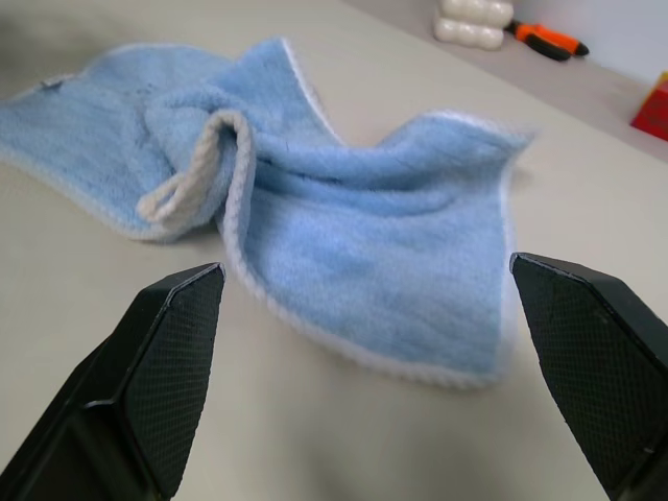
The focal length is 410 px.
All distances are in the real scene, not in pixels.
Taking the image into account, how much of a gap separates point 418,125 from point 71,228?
18.8 cm

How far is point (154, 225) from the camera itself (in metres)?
0.202

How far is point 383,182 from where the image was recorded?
23.6 cm

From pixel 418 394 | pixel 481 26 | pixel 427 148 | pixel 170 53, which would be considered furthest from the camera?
pixel 481 26

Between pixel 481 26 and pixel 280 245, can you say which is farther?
pixel 481 26

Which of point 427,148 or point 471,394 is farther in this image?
point 427,148

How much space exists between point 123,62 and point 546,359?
0.370m

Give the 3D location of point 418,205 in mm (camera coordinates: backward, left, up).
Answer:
(-242, -52, 26)

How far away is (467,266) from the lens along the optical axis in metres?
0.219

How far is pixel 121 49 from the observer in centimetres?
34.6

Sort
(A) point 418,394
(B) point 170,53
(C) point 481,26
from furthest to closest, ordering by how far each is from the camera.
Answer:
(C) point 481,26, (B) point 170,53, (A) point 418,394

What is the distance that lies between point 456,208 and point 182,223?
0.518ft

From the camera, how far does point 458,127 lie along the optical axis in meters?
0.225

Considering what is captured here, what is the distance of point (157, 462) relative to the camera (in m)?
0.064

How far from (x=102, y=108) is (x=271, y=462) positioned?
0.252 meters

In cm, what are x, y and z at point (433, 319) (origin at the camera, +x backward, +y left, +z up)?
(-18.9, -4.8, -3.2)

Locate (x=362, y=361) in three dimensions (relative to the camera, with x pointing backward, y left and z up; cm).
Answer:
(-17.0, -1.4, -4.6)

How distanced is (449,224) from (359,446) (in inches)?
5.49

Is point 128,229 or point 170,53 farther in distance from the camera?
point 170,53

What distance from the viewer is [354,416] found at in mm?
152

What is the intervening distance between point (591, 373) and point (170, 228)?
17.5 centimetres

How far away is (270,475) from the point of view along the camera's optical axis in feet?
0.441

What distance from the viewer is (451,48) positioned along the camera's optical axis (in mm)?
506
